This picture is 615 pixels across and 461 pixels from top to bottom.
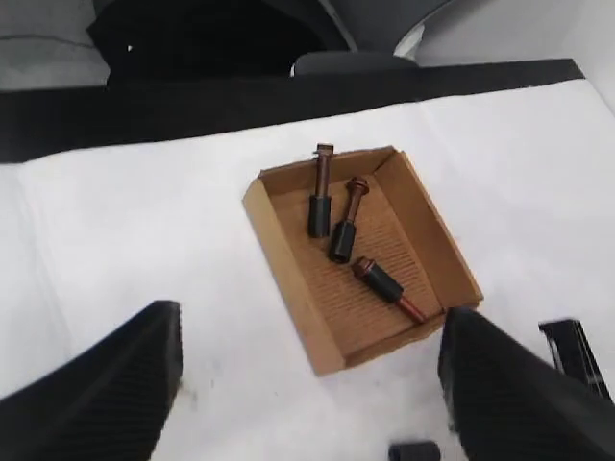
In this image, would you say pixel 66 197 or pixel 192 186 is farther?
pixel 192 186

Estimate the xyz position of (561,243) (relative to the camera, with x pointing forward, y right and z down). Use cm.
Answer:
(53.5, 28.3, 3.7)

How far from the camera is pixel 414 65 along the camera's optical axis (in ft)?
2.040

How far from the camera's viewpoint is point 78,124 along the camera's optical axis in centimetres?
35.6

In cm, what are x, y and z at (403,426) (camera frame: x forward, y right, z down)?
(35.5, 7.0, 16.1)

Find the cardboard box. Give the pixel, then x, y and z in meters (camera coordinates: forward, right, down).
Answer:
(279,254), at (0.335, -0.021, 0.031)

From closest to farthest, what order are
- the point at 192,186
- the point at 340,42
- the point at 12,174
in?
the point at 12,174 → the point at 192,186 → the point at 340,42

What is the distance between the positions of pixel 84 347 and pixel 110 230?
0.079 m

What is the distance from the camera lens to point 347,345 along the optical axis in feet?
1.187

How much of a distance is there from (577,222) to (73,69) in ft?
3.742

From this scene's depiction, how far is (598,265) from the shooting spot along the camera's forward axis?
54.6cm

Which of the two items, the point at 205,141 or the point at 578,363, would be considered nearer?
the point at 578,363

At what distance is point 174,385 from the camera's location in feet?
0.370

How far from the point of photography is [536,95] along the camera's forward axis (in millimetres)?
656

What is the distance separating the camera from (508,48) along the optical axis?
83.7 centimetres

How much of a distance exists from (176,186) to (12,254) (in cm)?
11.5

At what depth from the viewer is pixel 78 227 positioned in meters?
0.319

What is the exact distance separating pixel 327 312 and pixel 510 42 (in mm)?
682
